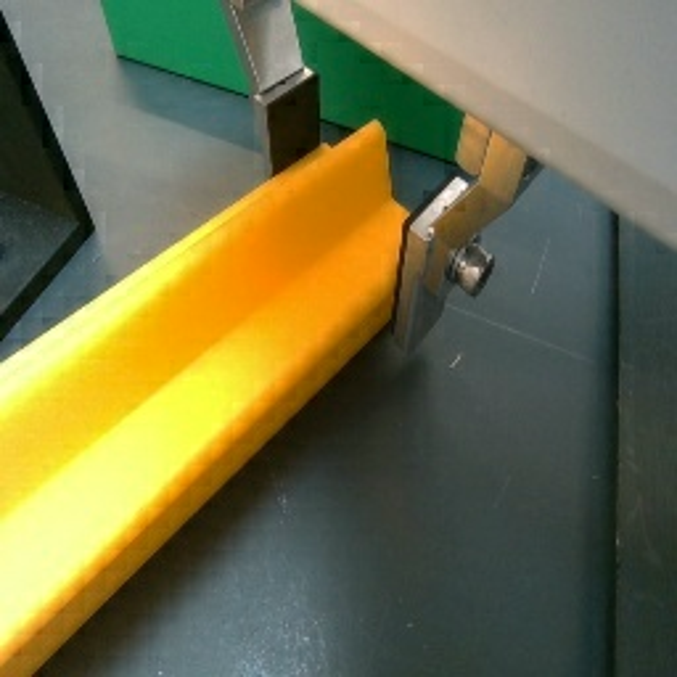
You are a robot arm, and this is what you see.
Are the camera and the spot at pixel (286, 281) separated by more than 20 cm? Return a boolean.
False

